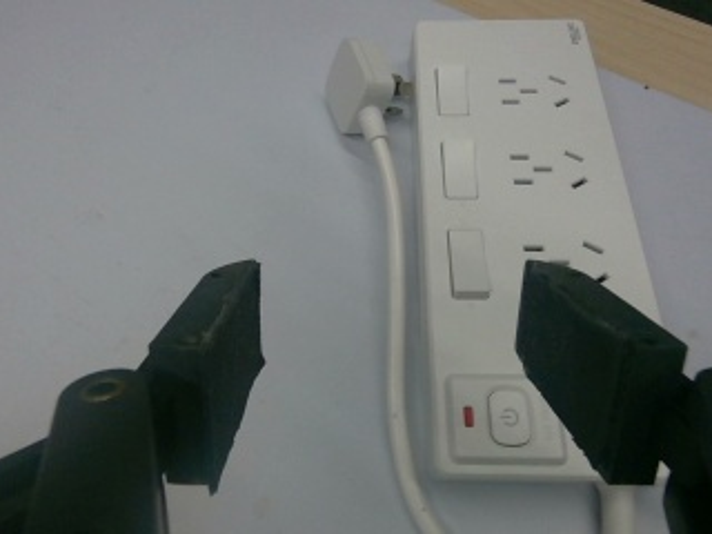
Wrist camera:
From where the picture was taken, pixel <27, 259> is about 22.0 cm away.
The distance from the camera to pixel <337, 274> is 21.5 cm.
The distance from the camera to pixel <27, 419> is 18.9 cm.
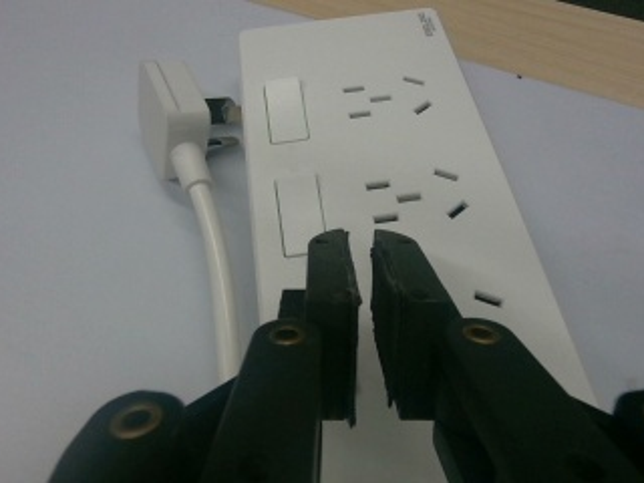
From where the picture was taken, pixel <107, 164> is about 18.3 cm away.
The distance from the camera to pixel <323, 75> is 16.8 cm.
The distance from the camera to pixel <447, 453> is 6.9 cm.
